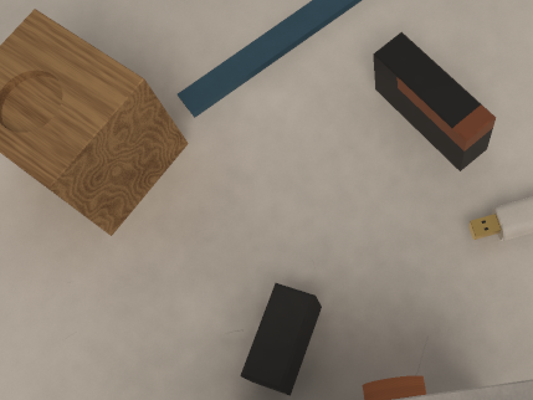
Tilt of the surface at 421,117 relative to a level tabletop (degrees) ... 90
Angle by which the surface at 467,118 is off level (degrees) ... 0
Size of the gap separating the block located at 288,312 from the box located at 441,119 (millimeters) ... 93
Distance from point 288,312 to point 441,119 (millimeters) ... 109
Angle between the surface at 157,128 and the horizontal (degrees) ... 90
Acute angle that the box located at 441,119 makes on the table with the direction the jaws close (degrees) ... 51
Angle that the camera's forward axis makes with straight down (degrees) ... 25
